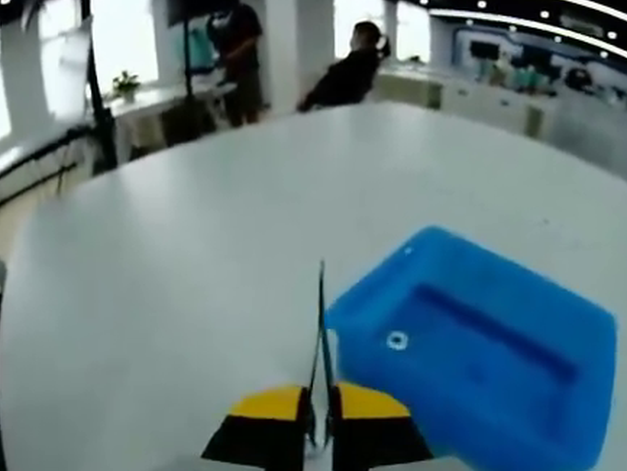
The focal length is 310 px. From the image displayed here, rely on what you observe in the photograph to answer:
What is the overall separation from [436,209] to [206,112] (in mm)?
2157

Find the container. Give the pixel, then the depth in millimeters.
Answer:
[494,360], 178 millimeters

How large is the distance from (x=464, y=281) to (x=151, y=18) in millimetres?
4744

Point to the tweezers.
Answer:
(323, 329)

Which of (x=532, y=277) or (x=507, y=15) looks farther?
(x=507, y=15)

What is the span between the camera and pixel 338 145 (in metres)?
0.572

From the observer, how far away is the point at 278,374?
0.612 ft

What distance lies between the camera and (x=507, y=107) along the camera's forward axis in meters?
1.961

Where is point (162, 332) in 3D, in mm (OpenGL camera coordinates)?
(-119, -76, -214)

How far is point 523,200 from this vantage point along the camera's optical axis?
1.250 ft

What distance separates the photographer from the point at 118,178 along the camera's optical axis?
503 millimetres

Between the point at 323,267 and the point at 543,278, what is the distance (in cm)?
18.3

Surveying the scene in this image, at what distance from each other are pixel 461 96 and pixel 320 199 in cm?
250.5

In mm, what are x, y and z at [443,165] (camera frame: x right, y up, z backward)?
(224, 119, -486)

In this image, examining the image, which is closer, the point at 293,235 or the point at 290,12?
the point at 293,235

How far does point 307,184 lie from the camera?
42.4cm

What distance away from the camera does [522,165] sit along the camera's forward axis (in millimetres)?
506

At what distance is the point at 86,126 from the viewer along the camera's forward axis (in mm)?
496

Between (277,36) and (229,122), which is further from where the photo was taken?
(277,36)
